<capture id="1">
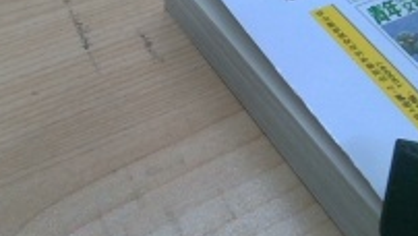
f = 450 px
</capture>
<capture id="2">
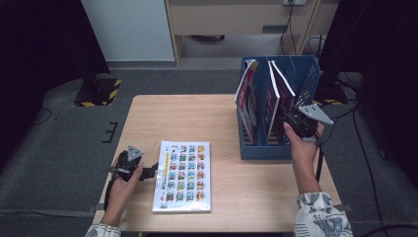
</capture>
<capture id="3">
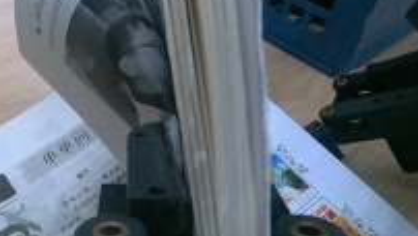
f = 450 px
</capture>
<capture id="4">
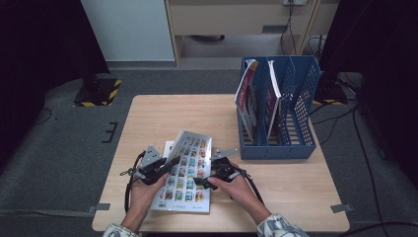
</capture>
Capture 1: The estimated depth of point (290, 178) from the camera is 140 mm.
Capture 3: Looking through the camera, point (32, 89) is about 272 mm away.
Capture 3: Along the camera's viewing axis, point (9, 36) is 311 mm out.
